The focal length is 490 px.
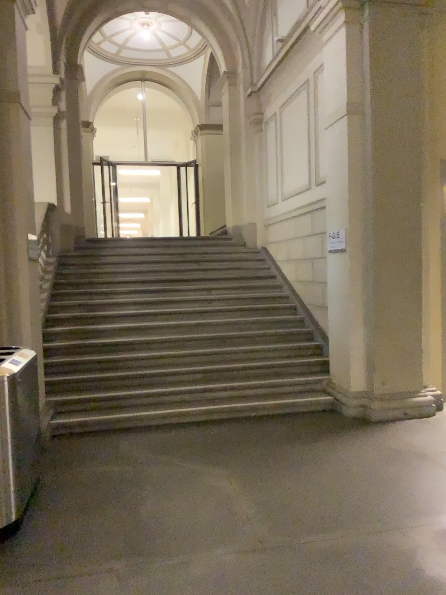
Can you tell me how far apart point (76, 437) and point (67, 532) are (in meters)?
1.72

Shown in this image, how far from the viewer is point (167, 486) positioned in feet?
11.7

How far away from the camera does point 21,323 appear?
4.52m

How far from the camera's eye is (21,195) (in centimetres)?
449

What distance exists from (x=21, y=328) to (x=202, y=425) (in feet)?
6.37

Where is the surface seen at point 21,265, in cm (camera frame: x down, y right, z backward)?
(-28, -184, -447)

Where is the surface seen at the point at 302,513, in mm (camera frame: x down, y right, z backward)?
(1379, 494, -3133)

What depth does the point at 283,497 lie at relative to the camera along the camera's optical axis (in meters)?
3.36

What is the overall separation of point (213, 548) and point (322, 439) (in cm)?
189

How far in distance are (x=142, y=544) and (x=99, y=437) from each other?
1910 millimetres

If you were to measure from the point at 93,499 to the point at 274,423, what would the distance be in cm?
207

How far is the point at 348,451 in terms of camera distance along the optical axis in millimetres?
4125

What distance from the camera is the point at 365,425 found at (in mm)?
4754

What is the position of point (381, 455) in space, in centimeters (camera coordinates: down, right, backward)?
(129, 127, -400)

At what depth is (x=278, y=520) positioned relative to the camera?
3.06 m

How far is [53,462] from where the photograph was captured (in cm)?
406

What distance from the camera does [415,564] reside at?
2578mm
